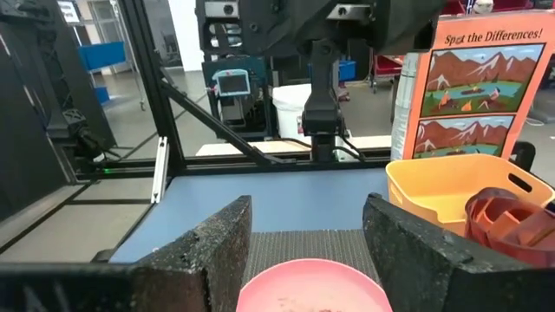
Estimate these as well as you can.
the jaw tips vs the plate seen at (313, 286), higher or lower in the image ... higher
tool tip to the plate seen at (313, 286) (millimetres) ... 294
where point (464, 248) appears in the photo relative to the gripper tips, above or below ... below
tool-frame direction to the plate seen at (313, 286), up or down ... down
